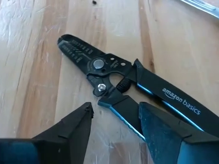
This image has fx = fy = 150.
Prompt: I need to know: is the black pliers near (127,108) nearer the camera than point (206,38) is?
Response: Yes.

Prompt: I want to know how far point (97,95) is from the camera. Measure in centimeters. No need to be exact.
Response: 11 cm.

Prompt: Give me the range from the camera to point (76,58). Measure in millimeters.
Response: 120 mm.

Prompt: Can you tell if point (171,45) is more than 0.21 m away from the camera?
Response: No.

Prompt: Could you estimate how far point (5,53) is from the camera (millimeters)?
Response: 129 mm.

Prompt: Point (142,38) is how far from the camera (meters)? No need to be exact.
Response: 0.13 m.

